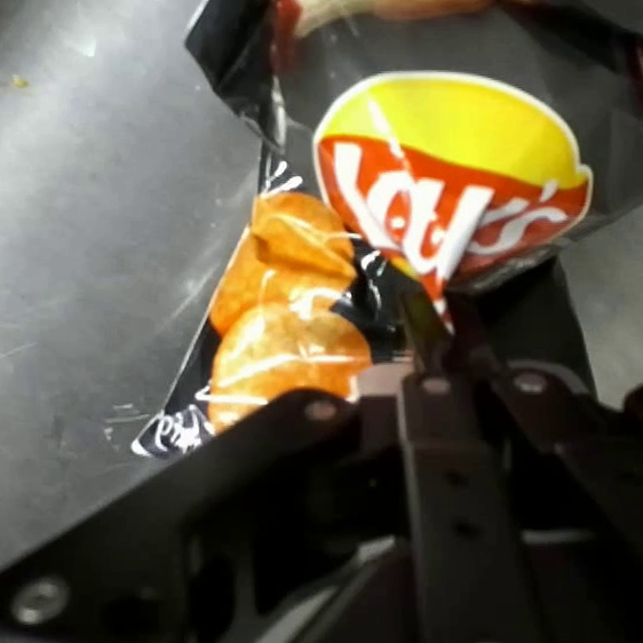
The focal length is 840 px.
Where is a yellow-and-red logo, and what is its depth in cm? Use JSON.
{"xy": [452, 171], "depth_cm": 14.6}
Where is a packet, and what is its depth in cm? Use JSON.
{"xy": [473, 119], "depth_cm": 14.5}
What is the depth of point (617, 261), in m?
0.234
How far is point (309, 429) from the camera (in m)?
0.114
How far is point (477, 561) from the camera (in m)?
0.081
